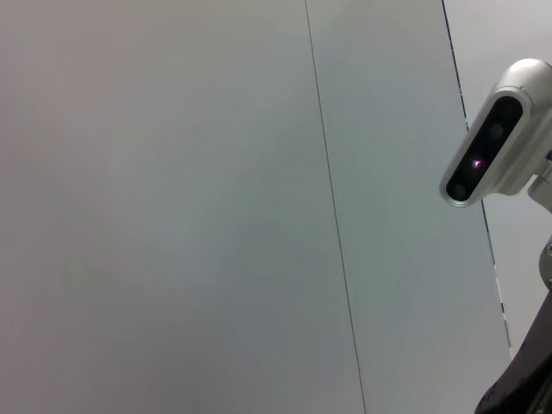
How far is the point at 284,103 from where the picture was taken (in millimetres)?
581

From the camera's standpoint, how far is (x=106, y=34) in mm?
439

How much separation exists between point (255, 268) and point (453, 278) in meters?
0.40

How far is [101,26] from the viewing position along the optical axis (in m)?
0.44

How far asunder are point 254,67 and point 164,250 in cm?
23.1

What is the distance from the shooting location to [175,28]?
1.618 feet

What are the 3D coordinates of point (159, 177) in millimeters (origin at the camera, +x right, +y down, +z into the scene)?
(-95, -27, 448)

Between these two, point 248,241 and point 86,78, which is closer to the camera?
point 86,78

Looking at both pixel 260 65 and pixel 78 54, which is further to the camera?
pixel 260 65

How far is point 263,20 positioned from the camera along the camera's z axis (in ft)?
1.92

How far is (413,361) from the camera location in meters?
0.66

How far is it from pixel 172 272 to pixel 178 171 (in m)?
0.09

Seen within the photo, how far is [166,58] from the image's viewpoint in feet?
1.57

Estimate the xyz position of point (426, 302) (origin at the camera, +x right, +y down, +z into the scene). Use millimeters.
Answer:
(211, 126, 714)

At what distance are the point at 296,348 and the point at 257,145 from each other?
0.682ft

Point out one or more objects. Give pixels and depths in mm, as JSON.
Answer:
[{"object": "grey wall", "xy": [215, 207], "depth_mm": 484}]

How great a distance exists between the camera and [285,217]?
54.6 cm

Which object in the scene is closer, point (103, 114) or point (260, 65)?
point (103, 114)
